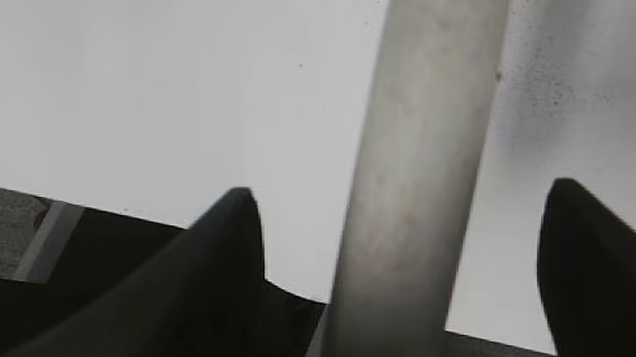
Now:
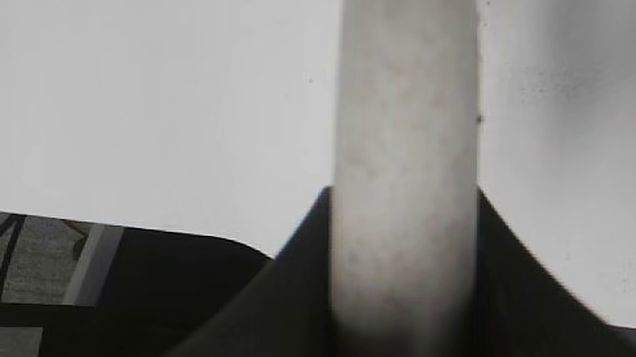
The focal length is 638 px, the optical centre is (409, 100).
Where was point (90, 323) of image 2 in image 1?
[40, 302]
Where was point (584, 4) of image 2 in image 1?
[613, 12]
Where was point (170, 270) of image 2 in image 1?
[131, 254]
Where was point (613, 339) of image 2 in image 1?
on the gripper
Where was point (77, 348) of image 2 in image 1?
[23, 328]
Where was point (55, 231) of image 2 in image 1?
[19, 200]
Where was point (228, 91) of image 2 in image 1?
[212, 68]
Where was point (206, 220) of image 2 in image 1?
[173, 207]
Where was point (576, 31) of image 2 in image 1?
[601, 42]
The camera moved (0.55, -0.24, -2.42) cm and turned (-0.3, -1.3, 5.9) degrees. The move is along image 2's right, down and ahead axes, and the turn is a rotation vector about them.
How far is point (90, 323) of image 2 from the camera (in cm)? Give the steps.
Same point in image 1: (40, 302)
Lens distortion: small
Without the rotation = (40, 302) rotated by (0.3, 1.3, -5.9) degrees = (82, 331)
Shift in x = 82 - 90 = -8 px, too small to triangulate
Estimated depth ≈ 49.4 cm
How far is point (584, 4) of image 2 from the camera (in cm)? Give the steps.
Same point in image 1: (613, 12)
Lens distortion: small
Without the rotation = (613, 12) rotated by (0.3, 1.3, -5.9) degrees = (619, -13)
Shift in x = 619 - 584 = 35 px
Pixels from centre = 619 - 409 = 210 px
Depth = (focal length × move right - pixels from centre × move ahead) / shift = (638 × 0.55 - 210 × (-2.42)) / 35 = (350.9 - (-508.2)) / 35 = 859.1 / 35 = 24.5 cm
